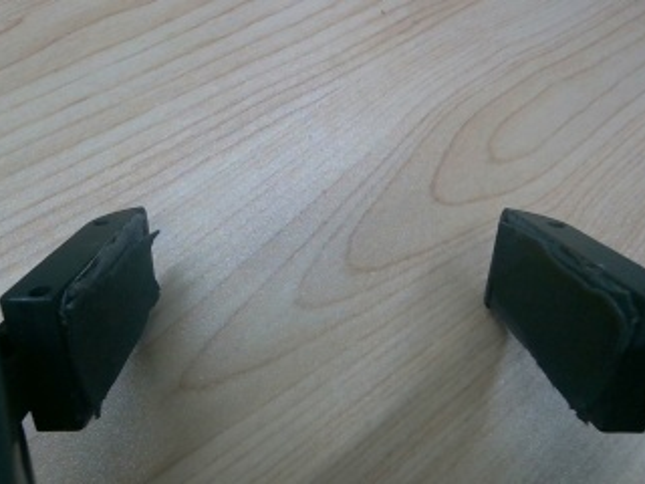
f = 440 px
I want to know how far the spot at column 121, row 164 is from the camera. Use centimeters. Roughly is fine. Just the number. 11
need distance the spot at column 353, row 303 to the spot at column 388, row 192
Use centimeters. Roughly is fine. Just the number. 3
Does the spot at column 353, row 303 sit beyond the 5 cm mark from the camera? yep
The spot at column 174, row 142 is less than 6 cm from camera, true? nope
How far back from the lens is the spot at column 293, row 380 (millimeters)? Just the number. 95
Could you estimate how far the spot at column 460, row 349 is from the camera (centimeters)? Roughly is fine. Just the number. 10
